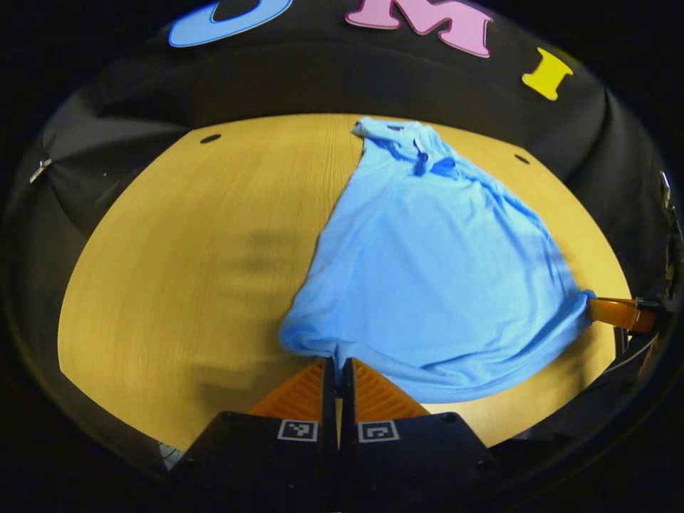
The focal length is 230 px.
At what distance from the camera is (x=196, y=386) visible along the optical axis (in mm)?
130

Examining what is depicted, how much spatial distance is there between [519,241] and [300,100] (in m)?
0.567

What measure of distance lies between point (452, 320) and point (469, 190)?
23.2 centimetres

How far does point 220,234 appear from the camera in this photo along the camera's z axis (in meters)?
0.234

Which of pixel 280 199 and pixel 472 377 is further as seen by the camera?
pixel 280 199

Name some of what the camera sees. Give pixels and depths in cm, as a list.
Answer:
- table [185, 271]: 20.1 cm
- shirt [434, 263]: 20.9 cm

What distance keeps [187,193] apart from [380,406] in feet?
1.263

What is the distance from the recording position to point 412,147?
0.347 m

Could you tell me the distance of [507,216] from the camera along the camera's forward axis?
250 mm

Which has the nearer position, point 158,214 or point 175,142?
point 158,214

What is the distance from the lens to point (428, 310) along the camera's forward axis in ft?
0.590

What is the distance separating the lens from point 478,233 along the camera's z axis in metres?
0.236

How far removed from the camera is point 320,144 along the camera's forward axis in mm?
373

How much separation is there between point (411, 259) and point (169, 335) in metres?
0.247

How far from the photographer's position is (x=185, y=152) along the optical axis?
393 millimetres

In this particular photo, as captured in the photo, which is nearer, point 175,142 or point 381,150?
point 381,150

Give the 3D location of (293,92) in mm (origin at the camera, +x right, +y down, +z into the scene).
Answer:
(-114, -446, 404)

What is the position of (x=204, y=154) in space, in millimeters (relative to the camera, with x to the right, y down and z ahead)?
(-290, -249, 375)
